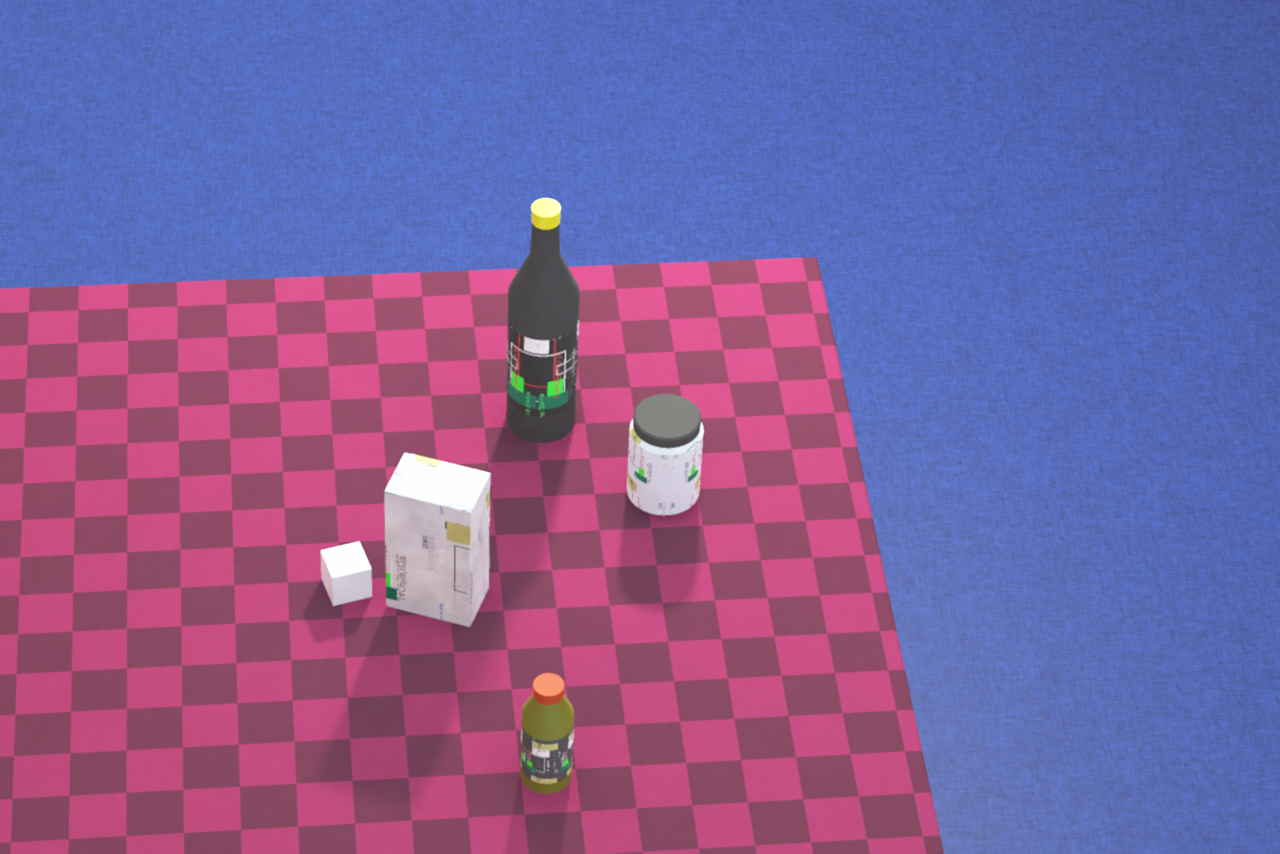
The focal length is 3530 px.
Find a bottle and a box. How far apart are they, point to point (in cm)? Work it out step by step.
Bottle: pixel (547, 736), depth ~ 342.1 cm
Box: pixel (437, 539), depth ~ 356.5 cm
Offset across the image ~ 21.9 cm
Depth offset = 356.5 - 342.1 = 14.4 cm
Distance = sqrt(offset across the image**2 + depth offset**2) = sqrt(21.9**2 + 14.4**2) = 26.2 cm
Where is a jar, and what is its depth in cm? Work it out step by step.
Location: (665, 454)
Edge pixels: (662, 514), (668, 394)
Apparent size = sqrt((668 - 662)**2 + (514 - 394)**2) = 120 px
Actual size ~ 12.9 cm
Distance from the camera = focal length * actual size / apparent size = 3530 * 12.9 / 120 = 379.5 cm
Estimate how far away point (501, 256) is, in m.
5.19
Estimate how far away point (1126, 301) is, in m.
5.17
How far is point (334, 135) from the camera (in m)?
5.38
